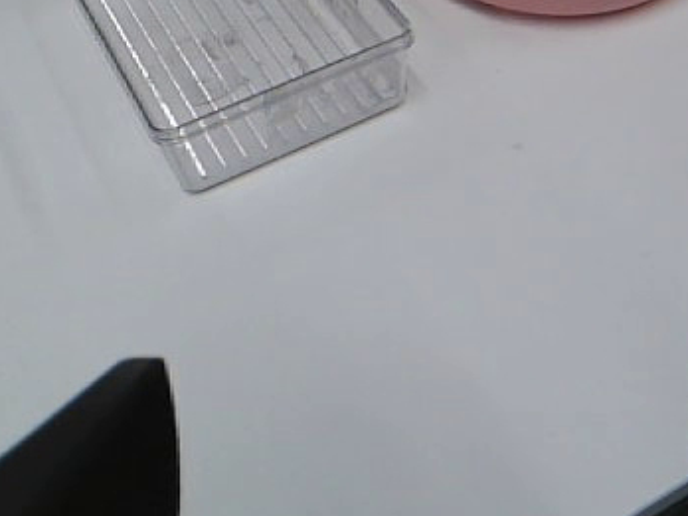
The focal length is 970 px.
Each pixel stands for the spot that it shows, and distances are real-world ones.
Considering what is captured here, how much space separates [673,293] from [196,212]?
0.222 metres

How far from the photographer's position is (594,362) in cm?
40.2

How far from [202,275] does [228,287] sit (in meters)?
0.014

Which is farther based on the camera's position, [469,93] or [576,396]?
[469,93]

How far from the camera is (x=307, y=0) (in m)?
0.554

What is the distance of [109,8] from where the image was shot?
566 millimetres

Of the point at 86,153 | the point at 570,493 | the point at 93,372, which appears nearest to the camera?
the point at 570,493

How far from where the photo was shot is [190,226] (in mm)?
465

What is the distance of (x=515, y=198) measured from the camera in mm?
456

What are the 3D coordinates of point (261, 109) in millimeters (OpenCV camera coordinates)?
(-38, -69, 452)

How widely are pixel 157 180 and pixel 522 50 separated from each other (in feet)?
0.669

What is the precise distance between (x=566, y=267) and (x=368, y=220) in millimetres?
94

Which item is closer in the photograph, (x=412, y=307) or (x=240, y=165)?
(x=412, y=307)

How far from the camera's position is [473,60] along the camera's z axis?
0.515 metres

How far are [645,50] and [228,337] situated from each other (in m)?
0.268

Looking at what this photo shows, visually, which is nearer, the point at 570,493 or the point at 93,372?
the point at 570,493

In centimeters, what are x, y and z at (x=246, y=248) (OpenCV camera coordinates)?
(-4.5, -0.5, 45.4)

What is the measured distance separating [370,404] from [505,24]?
24.0 centimetres

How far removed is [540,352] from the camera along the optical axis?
40.8 cm

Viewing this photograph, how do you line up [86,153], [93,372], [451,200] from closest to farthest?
[93,372], [451,200], [86,153]

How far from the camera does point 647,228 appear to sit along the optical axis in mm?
439

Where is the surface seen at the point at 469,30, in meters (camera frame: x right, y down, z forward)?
(0.069, -0.126, 0.528)

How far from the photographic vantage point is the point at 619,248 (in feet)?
1.423
